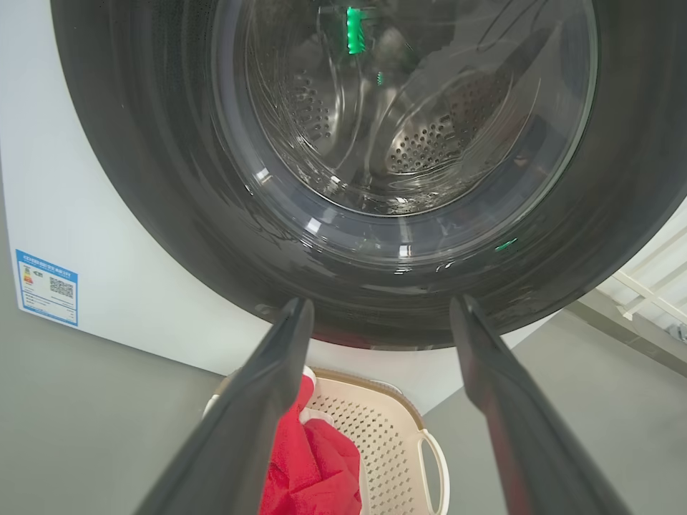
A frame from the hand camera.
the spot at pixel (269, 234) camera range:
36.0 centimetres
estimated depth of the spot at pixel (131, 46):
27.4 centimetres
depth reading for the spot at pixel (37, 83):
31.8 centimetres
